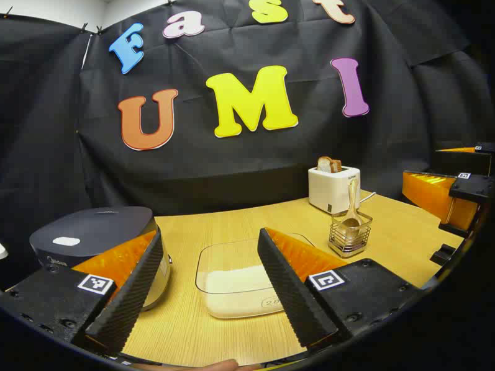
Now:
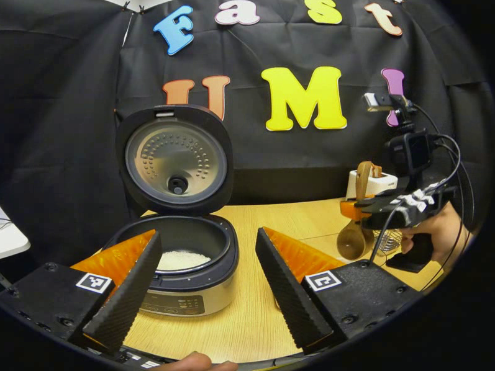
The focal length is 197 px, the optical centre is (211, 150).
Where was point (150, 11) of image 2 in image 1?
[107, 31]
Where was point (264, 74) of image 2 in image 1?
[208, 82]
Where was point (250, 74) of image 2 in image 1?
[196, 83]
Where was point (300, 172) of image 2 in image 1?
[256, 175]
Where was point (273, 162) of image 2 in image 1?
[226, 168]
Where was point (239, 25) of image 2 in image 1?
[185, 36]
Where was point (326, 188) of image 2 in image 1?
[284, 189]
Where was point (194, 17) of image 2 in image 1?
[144, 34]
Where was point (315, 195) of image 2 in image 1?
[274, 198]
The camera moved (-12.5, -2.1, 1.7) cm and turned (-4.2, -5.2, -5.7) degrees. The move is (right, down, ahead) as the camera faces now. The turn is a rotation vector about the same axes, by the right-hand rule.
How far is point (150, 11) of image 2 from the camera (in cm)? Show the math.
Match in image 1: (107, 31)
Lens distortion: too large to triangulate
Depth ≈ 89.9 cm
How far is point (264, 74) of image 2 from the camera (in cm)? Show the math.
Match in image 1: (208, 82)
Lens distortion: too large to triangulate
Depth ≈ 74.6 cm
